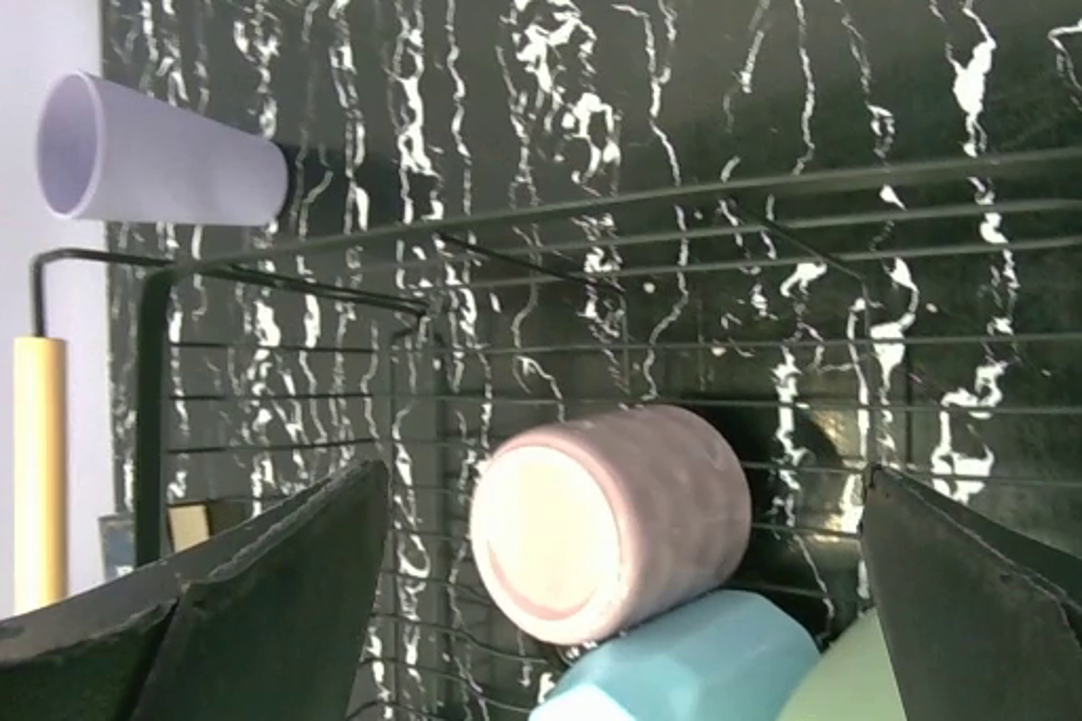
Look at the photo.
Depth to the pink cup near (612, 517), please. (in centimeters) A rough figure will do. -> It's 29 centimeters away.
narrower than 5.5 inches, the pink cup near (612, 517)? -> Yep
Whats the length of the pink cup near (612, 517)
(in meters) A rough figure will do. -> I make the pink cup near (612, 517) about 0.11 meters.
